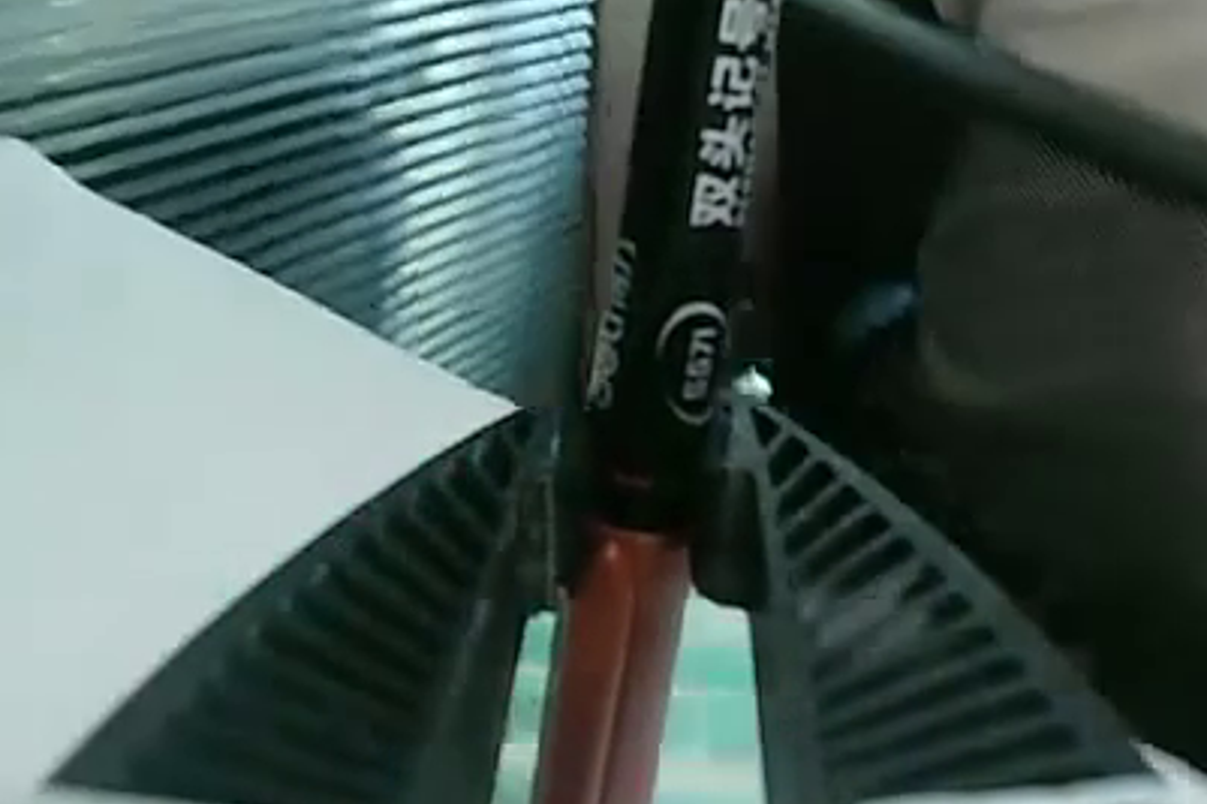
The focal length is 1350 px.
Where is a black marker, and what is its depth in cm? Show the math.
Position in the image: (705, 34)
Edges: (628, 193), (744, 211)
Span in pixels = √((744 - 628)² + (211 - 193)²) = 117 px
Actual span ≈ 1.1 cm
Depth = focal length × actual span / span in pixels = 1350 × 1.1 / 117 = 12.7 cm
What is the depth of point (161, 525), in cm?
51.8
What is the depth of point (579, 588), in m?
0.130
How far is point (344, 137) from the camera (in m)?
1.095
